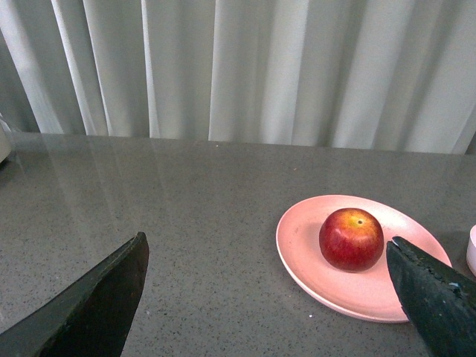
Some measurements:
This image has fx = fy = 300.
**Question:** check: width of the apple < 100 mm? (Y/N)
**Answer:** Y

